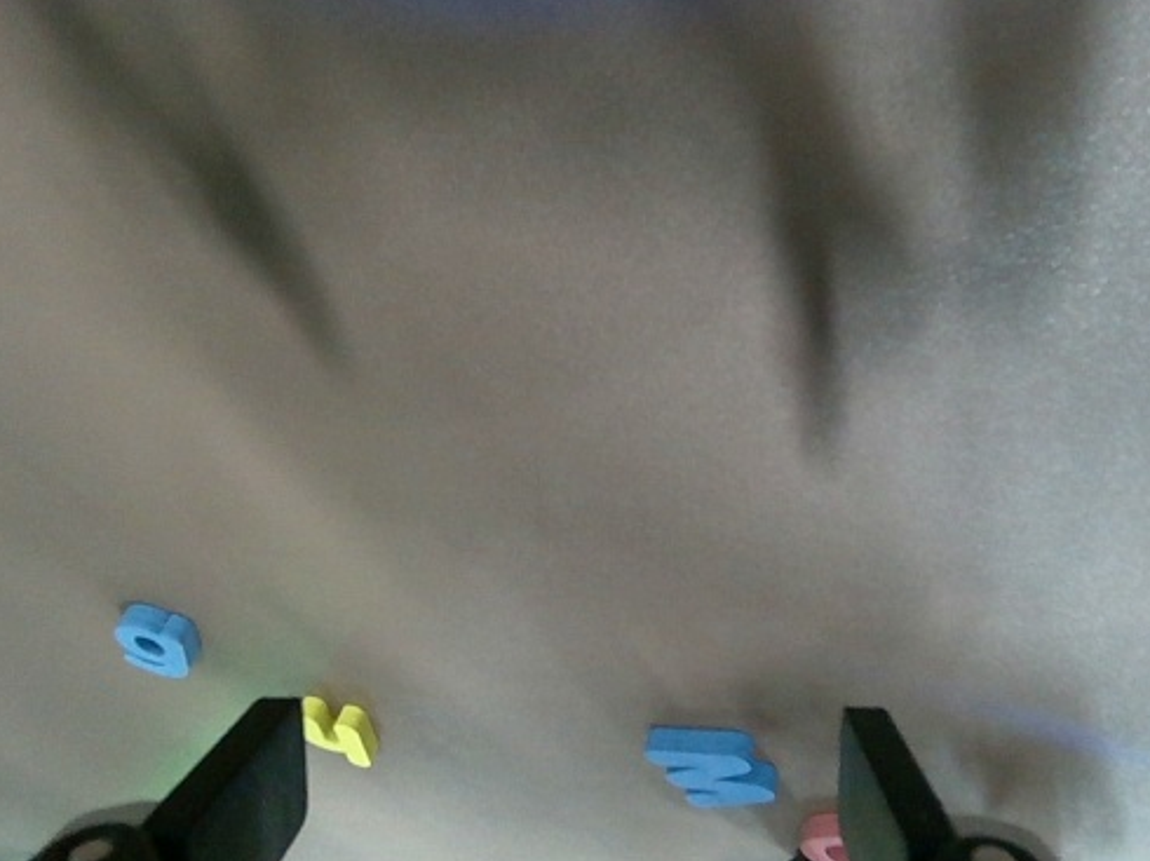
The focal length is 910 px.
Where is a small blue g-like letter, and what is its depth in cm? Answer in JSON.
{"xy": [709, 761], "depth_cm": 26.5}
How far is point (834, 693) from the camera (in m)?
0.237
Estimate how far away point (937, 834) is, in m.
0.114
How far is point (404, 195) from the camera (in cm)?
15.0
